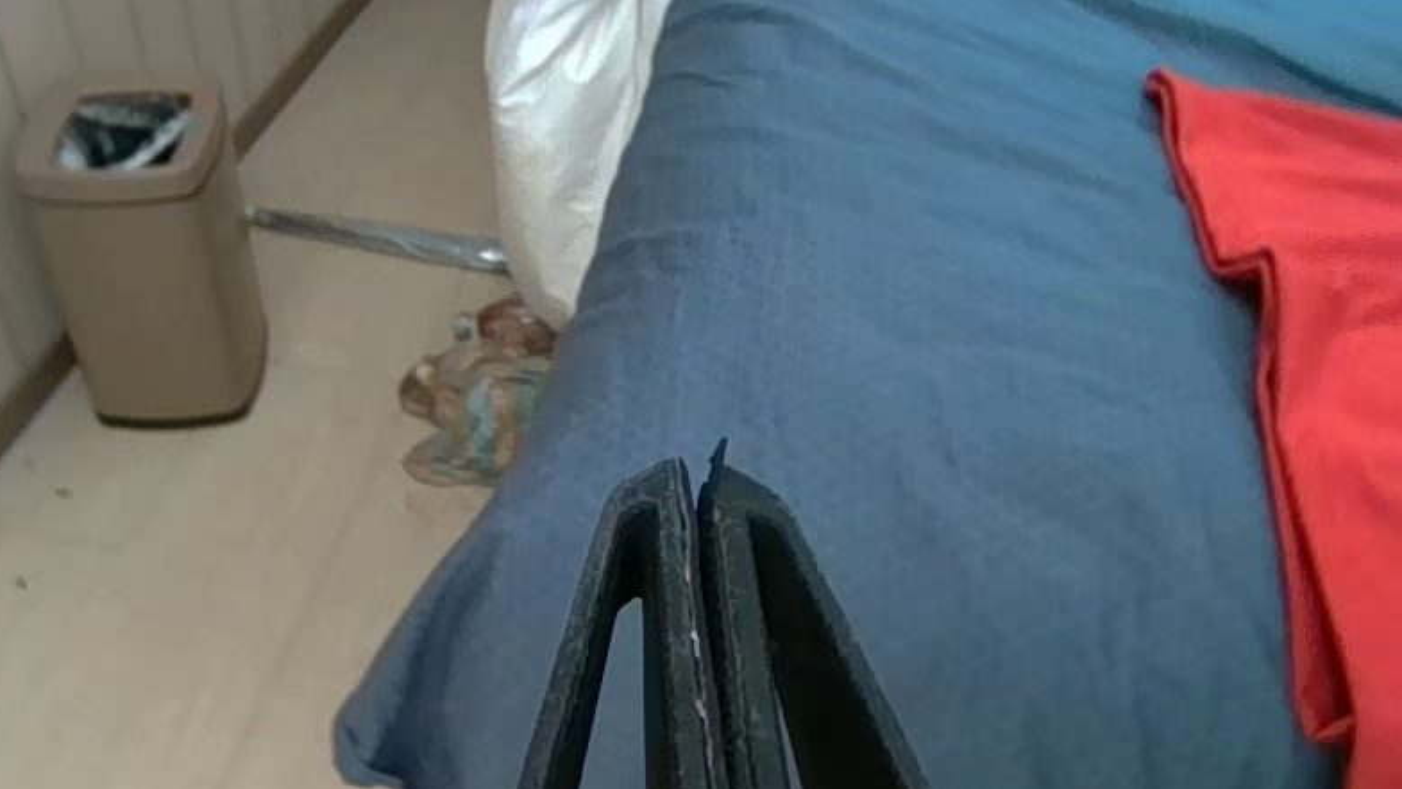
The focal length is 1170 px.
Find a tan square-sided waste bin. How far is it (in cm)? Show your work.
Position in the image: (138, 226)
Endpoints: (109, 75), (171, 424)
Size in pixels = sqrt((171 - 109)^2 + (424 - 75)^2) = 354 px
Real size: about 32.6 cm
Depth = focal length * real size / size in pixels = 1170 * 32.6 / 354 = 107.7 cm
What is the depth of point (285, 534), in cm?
103.8
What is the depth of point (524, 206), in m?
0.982
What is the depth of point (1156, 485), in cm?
35.4
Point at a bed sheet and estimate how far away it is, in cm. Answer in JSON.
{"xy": [902, 297], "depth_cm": 39.7}
